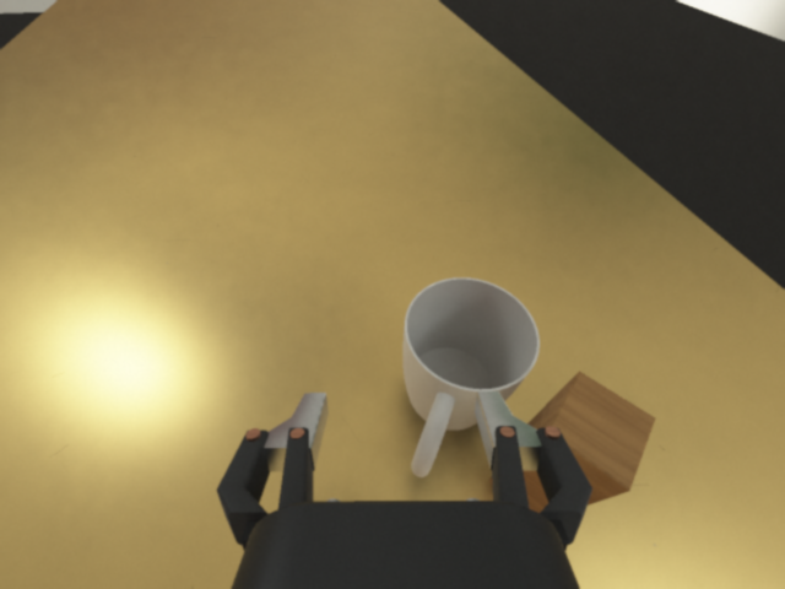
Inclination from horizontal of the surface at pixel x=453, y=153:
0 degrees
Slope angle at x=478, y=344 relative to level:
82 degrees
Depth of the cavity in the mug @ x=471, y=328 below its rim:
0.073 metres
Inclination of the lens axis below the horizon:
52 degrees
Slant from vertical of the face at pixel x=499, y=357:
6 degrees
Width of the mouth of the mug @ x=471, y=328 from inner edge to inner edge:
0.070 metres
